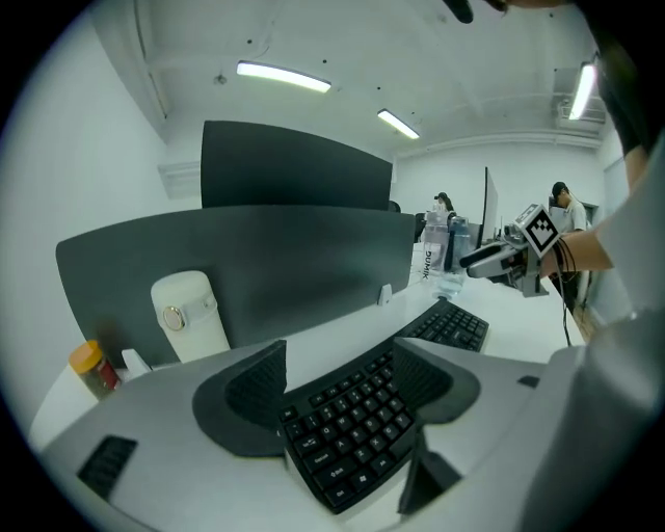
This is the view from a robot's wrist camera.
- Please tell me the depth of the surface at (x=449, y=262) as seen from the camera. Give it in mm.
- 443 mm
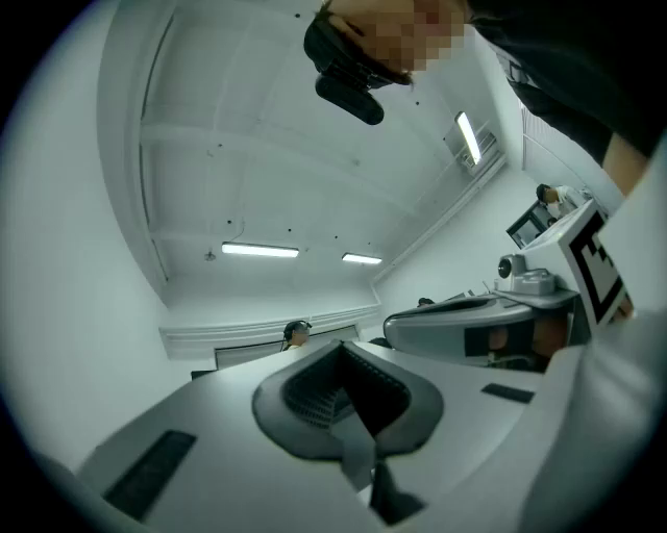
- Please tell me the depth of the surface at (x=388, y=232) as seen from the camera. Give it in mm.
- 3829 mm
